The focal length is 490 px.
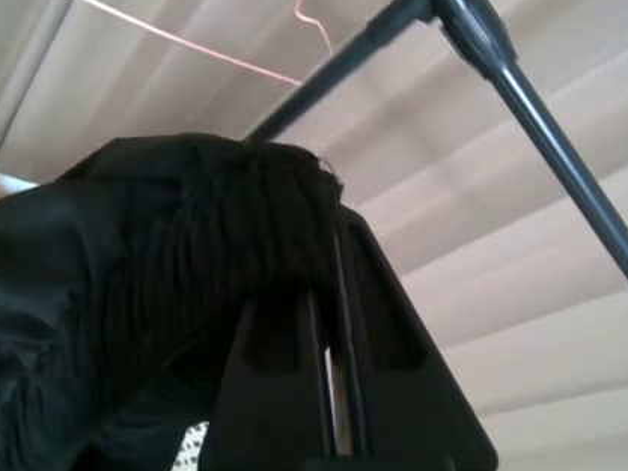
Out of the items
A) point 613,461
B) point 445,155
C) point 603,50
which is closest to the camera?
point 603,50

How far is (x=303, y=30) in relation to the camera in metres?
0.80

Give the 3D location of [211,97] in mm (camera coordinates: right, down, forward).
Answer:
(-205, -279, 970)

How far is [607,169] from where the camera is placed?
717mm

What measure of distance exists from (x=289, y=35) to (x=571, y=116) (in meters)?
0.45

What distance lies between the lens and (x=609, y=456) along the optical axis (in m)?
1.07

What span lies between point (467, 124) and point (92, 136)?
0.83 m

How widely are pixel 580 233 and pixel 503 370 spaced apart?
0.38 metres

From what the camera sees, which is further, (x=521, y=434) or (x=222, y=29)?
(x=521, y=434)

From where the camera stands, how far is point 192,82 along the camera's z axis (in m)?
0.95

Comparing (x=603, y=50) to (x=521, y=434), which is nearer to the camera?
(x=603, y=50)

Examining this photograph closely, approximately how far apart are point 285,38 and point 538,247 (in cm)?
55.1

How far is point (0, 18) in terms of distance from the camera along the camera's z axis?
1023mm

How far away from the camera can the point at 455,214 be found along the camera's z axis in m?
0.87

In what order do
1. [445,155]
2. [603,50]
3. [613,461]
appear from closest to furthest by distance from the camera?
[603,50], [445,155], [613,461]

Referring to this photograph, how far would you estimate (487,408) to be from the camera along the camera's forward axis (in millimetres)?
1124

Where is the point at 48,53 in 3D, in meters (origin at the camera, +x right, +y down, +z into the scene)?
(-0.549, -0.379, 0.970)

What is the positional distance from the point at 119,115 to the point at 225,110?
0.25 meters

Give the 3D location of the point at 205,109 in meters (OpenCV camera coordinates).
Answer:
(-0.222, -0.260, 0.990)

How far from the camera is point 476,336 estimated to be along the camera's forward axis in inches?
39.72

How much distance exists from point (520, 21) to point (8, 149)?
1214 mm

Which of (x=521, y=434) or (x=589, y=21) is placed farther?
(x=521, y=434)

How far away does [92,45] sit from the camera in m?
0.96
